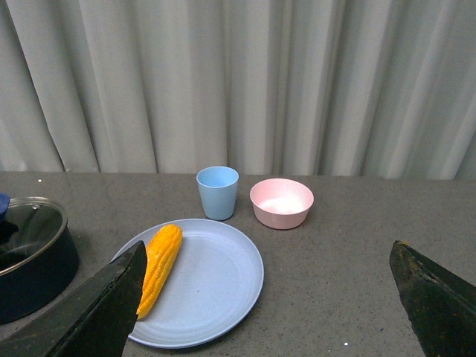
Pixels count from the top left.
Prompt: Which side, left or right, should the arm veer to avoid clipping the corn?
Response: right

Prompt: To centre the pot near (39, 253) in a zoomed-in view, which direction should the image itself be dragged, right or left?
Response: right

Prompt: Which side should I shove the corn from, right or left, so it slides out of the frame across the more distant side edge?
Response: left

